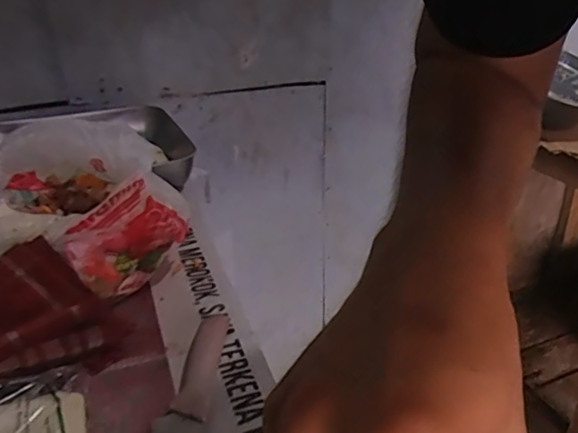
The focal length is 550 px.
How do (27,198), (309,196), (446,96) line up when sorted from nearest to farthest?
1. (446,96)
2. (27,198)
3. (309,196)

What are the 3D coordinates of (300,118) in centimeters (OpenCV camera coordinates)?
(2.1, -17.1, 96.3)

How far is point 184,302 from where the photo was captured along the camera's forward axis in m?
0.472

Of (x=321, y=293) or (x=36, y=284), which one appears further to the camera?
(x=321, y=293)

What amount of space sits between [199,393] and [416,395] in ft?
0.822

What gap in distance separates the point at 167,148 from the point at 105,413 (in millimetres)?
416

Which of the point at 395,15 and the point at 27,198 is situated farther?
the point at 395,15

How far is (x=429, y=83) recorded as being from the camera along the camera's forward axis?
1.144 feet

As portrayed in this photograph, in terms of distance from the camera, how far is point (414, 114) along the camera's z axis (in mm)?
346

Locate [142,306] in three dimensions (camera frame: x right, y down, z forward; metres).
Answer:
(-0.120, 0.075, 0.470)

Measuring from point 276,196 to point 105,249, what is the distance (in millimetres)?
591

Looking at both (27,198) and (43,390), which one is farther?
(27,198)

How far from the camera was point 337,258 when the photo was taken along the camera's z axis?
3.742ft

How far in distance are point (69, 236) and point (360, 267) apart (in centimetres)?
79.0

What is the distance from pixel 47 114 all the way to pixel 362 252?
25.08 inches

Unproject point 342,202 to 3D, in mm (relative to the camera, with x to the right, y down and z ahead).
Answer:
(107, -28, 1085)

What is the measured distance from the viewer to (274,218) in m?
1.037

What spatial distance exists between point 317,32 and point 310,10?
0.123ft

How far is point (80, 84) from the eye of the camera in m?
0.823

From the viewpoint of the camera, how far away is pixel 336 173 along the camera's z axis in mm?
1047

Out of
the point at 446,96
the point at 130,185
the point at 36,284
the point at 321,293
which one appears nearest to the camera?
the point at 446,96

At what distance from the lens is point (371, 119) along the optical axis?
1.028 m

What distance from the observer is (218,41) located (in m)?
0.846
